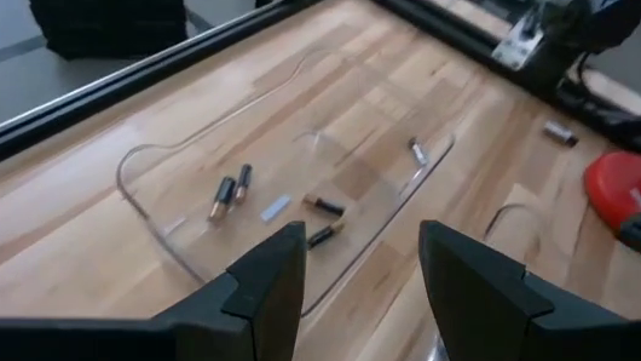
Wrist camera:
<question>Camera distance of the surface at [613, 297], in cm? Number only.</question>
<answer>41.1</answer>
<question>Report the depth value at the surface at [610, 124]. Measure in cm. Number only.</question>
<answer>57.0</answer>
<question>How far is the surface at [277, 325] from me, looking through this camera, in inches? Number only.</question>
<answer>2.8</answer>
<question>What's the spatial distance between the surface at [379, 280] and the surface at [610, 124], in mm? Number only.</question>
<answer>464</answer>
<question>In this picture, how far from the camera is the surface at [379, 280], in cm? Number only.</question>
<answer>37.6</answer>
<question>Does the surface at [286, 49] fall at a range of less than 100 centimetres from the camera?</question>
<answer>Yes.</answer>
